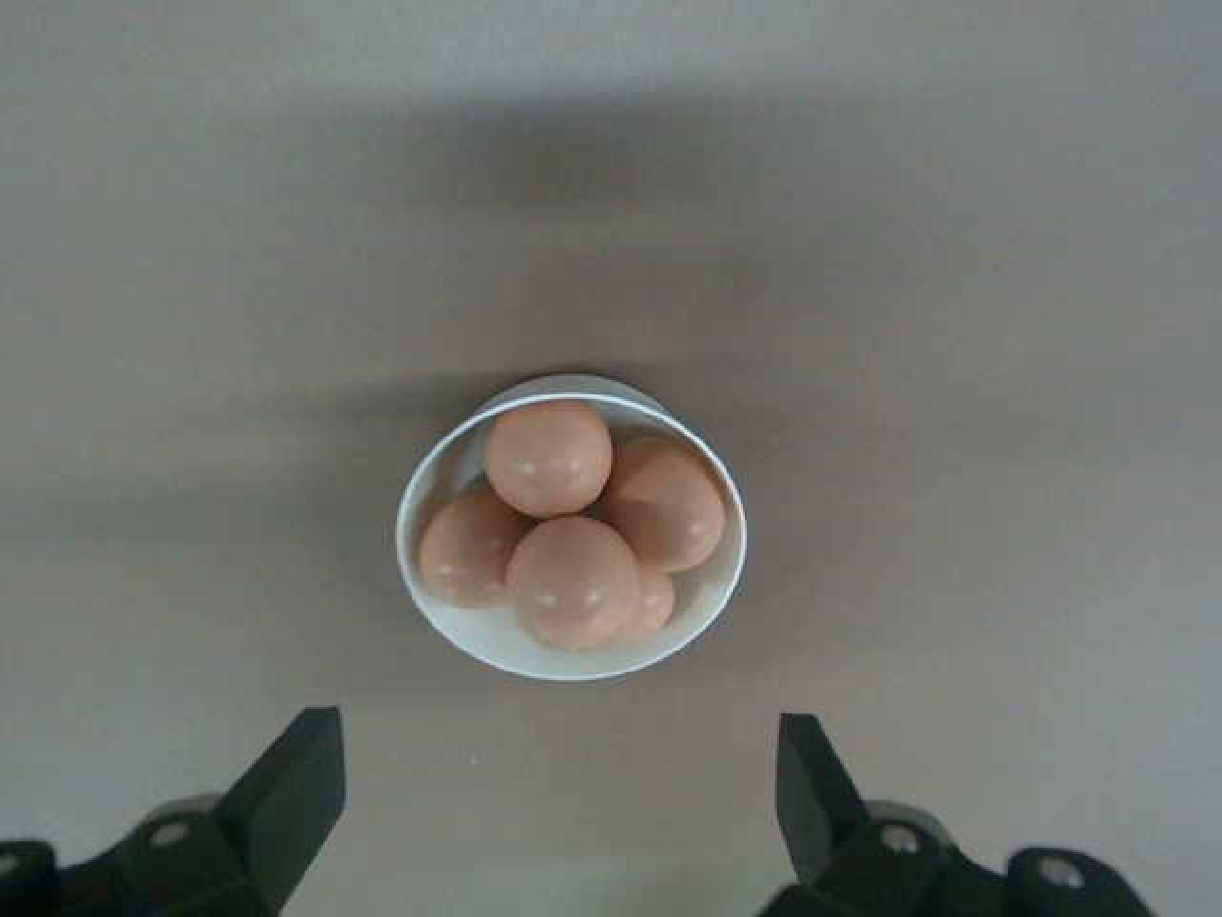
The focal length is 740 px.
To fit around the brown egg @ [548, 447], the fingers should spread 4.0 cm.
Between the bowl @ [489, 635] and the brown egg @ [548, 447], the object deeper in the scene is the bowl.
From the image, the width of the bowl @ [489, 635] is estimated at 11.4 cm.
